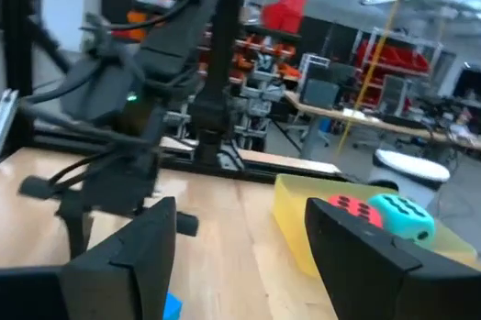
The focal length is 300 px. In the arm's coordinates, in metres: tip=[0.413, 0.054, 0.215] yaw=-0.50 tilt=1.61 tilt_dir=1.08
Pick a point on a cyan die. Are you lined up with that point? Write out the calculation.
Cyan die: at (408, 221)
Going straight down, the gripper lands: below the picture
Gap right in the picture ≈ 0.297 m
Gap up in the picture ≈ 0.285 m
Picture right, in the arm's axes = (cos(yaw), sin(yaw)) = (cos(-0.50), sin(-0.50)) = (0.878, -0.479)
Picture up, in the arm's axes = (-sin(yaw), cos(yaw)) = (0.479, 0.878)
Move = gap right × picture right + gap up × picture up = 0.297 × (0.878, -0.479) + 0.285 × (0.479, 0.878) = (0.397, 0.108) m
Goal = tip + move = (0.413, 0.054) + (0.397, 0.108) = (0.810, 0.162) m
Distance to move = √(0.397² + 0.108²) = 0.411 m
Lined up (within 0.02 m)? 0.411 ≥ 0.02, so no
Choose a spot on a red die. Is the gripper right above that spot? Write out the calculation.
Red die: at (362, 206)
Going straight down, the gripper lands: below the picture
Gap right in the picture ≈ 0.228 m
Gap up in the picture ≈ 0.298 m
Picture right, in the arm's axes = (cos(yaw), sin(yaw)) = (cos(-0.50), sin(-0.50)) = (0.878, -0.479)
Picture up, in the arm's axes = (-sin(yaw), cos(yaw)) = (0.479, 0.878)
Move = gap right × picture right + gap up × picture up = 0.228 × (0.878, -0.479) + 0.298 × (0.479, 0.878) = (0.343, 0.152) m
Goal = tip + move = (0.413, 0.054) + (0.343, 0.152) = (0.756, 0.206) m
Distance to move = √(0.343² + 0.152²) = 0.375 m
Lined up (within 0.02 m)? 0.375 ≥ 0.02, so no
